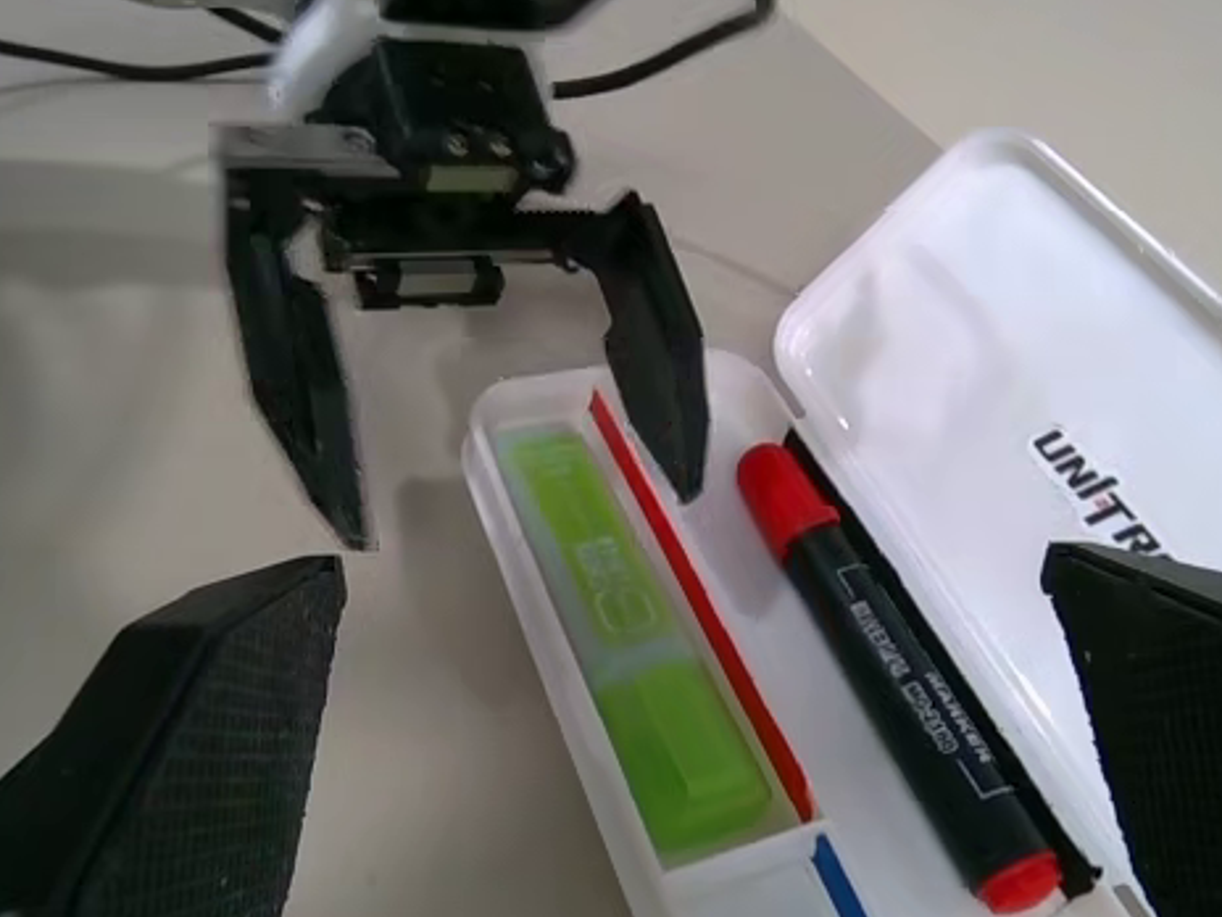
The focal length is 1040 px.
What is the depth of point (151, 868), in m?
0.061
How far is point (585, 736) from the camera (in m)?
0.220
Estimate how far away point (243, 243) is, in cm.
20.1
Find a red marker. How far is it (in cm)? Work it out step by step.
Location: (888, 675)
Edge pixels: (753, 449), (1033, 908)
Apparent span = √((1033 - 753)² + (908 - 449)²) = 538 px
Physical span ≈ 12.7 cm
Depth = focal length × physical span / apparent span = 1040 × 12.7 / 538 = 24.6 cm
